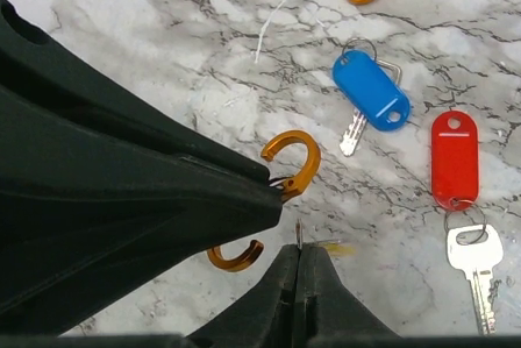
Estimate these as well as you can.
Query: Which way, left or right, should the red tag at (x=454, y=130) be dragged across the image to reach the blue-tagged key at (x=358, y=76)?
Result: left
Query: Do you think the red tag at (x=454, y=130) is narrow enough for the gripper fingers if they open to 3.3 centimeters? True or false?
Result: true
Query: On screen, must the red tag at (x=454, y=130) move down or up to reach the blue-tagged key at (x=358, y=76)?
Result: up
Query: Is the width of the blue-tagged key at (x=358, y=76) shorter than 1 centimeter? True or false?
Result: false
